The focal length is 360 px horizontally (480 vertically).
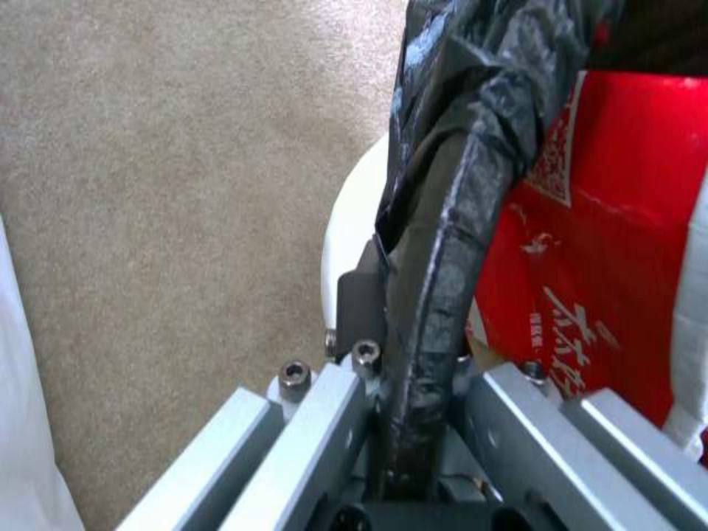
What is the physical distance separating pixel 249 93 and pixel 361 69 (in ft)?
0.628

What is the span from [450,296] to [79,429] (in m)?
0.390

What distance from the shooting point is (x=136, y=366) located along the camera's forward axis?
36.1cm

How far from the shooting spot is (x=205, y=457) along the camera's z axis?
70 millimetres

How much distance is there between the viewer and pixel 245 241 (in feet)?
1.440

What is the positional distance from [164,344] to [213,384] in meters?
0.059

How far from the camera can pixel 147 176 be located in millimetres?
417

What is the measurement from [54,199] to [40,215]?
0.060ft

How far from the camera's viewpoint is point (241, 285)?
422 millimetres

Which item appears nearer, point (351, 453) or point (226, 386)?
point (351, 453)

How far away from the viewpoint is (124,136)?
1.379 feet

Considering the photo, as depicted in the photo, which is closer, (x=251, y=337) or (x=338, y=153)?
(x=251, y=337)

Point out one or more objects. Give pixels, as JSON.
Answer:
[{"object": "red-white wrapper", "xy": [612, 244]}]

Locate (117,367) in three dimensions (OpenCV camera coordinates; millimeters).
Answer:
(-236, 77, 355)

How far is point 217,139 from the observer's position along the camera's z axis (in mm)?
462

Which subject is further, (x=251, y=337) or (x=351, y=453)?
(x=251, y=337)

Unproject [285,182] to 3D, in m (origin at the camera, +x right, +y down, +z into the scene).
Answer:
(-0.091, -0.083, 0.481)

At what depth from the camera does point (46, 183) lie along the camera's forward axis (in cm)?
37.8
